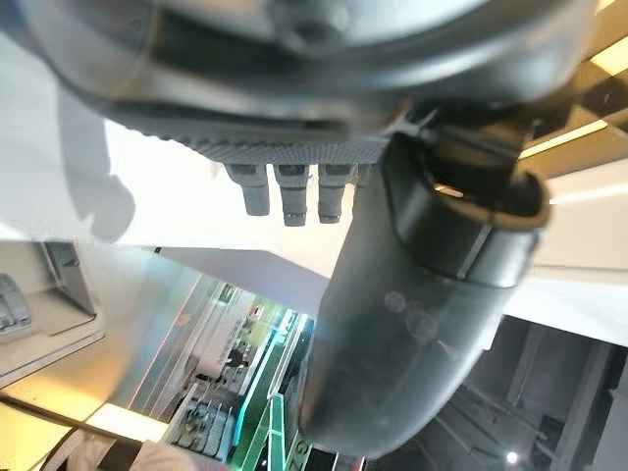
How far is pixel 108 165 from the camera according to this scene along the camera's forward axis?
5.92 inches

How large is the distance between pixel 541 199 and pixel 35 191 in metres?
0.202

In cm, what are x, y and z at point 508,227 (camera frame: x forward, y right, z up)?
(5.4, 3.3, 0.4)

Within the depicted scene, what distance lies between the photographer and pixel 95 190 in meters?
0.159

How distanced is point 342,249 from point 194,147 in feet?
0.142

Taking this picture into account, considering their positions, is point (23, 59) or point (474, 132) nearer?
point (474, 132)

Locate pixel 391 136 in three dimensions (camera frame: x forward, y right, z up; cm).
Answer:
(6.2, 1.3, 2.3)

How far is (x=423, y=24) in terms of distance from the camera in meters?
0.045

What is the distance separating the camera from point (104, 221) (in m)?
0.179

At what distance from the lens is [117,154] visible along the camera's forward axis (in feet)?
0.482

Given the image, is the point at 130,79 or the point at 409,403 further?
the point at 409,403

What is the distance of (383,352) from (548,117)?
0.193ft

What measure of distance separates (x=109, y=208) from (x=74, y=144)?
0.166 feet

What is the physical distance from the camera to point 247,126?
6.2cm

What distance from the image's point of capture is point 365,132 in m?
0.062

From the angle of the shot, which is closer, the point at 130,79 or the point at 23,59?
the point at 130,79

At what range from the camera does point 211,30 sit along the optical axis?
0.048m

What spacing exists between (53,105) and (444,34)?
0.457 ft

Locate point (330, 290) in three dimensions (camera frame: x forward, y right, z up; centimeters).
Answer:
(8.0, 0.1, -1.2)

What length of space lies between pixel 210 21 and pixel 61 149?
0.128 m

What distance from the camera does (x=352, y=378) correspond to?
0.251 feet
